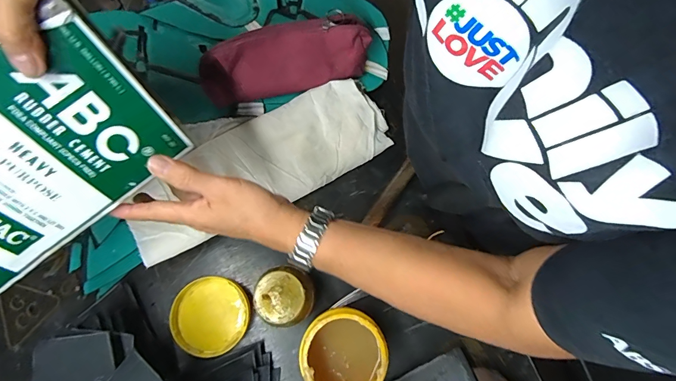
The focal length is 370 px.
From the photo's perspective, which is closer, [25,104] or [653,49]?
[653,49]

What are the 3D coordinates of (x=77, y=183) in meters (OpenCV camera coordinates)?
(-0.208, -0.006, 0.294)

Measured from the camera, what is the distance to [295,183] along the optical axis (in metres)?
0.495

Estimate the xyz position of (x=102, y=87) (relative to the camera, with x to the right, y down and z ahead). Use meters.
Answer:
(-0.178, -0.078, 0.277)

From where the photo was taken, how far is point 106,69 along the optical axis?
0.275 metres

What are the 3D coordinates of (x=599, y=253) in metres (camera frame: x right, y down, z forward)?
(0.154, 0.037, 0.226)

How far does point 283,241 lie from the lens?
0.312 meters

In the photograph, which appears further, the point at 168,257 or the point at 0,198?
the point at 168,257

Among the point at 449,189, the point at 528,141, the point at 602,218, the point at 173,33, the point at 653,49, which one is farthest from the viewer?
the point at 173,33

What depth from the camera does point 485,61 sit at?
0.255 meters

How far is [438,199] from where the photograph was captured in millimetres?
389

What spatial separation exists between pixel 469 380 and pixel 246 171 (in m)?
0.364

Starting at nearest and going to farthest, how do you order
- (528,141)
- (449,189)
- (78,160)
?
(528,141), (78,160), (449,189)

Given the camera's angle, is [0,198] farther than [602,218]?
Yes

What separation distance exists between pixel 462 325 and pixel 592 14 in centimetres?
22.9

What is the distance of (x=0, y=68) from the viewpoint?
24.2 cm

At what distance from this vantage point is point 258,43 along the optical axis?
461 millimetres

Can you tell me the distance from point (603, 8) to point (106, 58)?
0.306 m

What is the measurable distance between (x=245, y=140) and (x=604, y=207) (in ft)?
1.289

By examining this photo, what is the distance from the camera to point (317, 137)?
50.0 cm

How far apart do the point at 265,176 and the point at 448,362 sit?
31.6 cm

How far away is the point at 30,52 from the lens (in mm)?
235

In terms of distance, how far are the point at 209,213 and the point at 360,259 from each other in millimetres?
129
